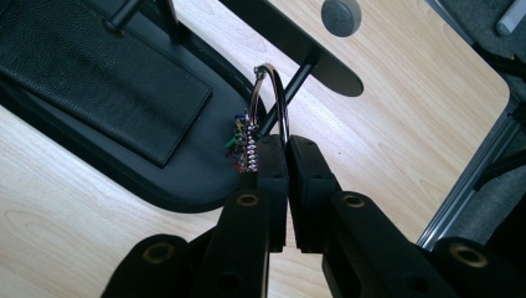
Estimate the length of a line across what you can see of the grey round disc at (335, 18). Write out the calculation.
True size ≈ 4.7 cm
Opposite edges: (321, 18), (360, 18)
Size in pixels = 360 - 321 = 39 px
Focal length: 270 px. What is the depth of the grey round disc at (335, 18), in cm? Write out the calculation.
Depth = focal length · true size / size in pixels = 270 · 4.7 / 39 = 32.5 cm
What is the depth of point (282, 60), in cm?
30.4
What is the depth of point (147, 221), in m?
0.284
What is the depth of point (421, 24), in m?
0.330
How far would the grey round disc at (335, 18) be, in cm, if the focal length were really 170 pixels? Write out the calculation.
Depth = focal length · true size / size in pixels = 170 · 4.7 / 39 = 20.5 cm
